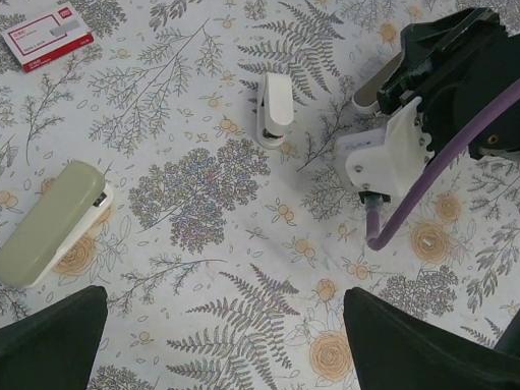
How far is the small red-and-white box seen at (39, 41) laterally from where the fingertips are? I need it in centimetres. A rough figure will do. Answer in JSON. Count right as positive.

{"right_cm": -17}

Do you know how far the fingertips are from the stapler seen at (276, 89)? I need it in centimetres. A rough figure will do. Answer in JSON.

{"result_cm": 25}

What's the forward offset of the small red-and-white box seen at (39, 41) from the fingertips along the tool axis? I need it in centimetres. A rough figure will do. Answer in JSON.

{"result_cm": 28}

